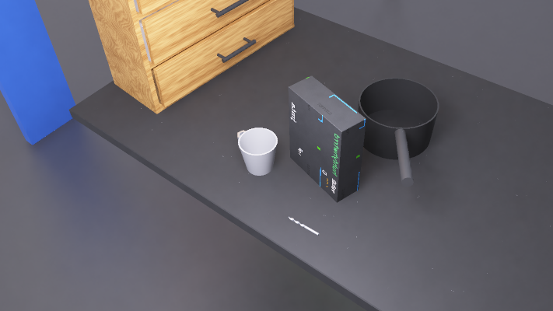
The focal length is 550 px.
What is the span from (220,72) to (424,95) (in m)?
0.53

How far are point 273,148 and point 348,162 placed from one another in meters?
0.17

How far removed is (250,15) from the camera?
1.42 meters

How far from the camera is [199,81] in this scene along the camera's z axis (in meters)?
1.40

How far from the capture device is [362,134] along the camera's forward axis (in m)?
1.04

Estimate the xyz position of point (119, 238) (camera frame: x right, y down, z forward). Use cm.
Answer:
(-58.5, 30.8, 203.8)

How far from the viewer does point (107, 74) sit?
274.6cm

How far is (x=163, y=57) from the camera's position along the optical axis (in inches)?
50.01

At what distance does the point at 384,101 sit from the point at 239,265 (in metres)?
0.90

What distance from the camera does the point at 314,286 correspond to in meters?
1.87

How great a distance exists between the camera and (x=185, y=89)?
137.4 centimetres

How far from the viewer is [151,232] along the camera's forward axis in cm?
205.0

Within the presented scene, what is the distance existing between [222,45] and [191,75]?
11.2cm

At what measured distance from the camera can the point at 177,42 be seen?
1279 mm

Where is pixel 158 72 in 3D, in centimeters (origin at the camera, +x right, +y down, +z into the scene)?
(-27.4, -19.2, 128.0)

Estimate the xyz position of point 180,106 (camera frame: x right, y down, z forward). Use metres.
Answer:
(-0.241, -0.121, 1.375)

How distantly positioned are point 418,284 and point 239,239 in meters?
1.09
